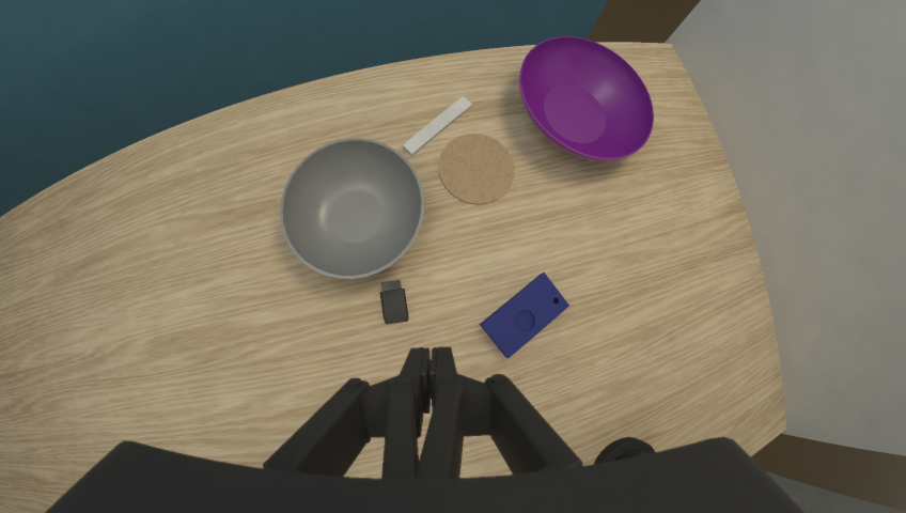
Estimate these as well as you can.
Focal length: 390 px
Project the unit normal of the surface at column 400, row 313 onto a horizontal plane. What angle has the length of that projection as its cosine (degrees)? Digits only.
89
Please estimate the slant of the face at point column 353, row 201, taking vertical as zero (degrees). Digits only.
90
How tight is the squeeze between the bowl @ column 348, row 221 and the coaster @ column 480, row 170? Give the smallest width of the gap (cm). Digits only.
4
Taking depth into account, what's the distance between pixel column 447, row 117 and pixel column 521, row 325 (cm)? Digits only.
26
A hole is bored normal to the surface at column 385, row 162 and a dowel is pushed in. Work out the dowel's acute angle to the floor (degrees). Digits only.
33
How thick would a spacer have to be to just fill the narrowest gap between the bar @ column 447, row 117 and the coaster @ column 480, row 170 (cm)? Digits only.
2
